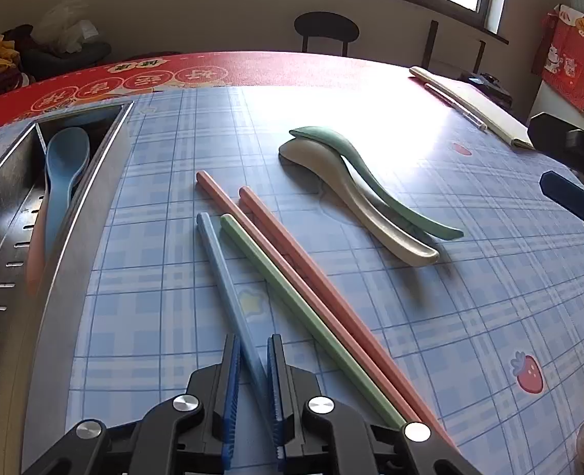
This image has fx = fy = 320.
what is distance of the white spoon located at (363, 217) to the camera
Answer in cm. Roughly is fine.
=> Somewhere near 19 centimeters.
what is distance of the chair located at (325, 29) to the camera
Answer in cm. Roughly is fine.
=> Somewhere near 102 centimeters.
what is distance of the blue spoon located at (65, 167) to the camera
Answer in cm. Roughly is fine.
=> Somewhere near 18 centimeters.
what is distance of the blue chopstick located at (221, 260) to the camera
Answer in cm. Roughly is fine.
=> Somewhere near 16 centimeters.
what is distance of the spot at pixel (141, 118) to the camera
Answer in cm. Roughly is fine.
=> Somewhere near 27 centimeters.
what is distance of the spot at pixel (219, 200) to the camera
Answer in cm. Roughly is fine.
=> Somewhere near 19 centimeters.
